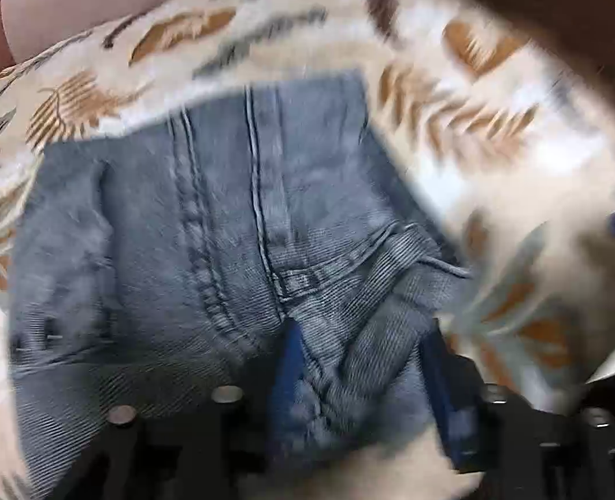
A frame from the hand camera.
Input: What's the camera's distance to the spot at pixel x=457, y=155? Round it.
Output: 24 cm
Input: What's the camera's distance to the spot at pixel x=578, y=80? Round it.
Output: 31 cm
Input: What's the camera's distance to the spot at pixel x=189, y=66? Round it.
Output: 32 cm
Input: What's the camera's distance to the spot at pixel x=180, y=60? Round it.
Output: 32 cm
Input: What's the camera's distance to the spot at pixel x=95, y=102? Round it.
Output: 29 cm
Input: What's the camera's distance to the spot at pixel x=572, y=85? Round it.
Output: 30 cm
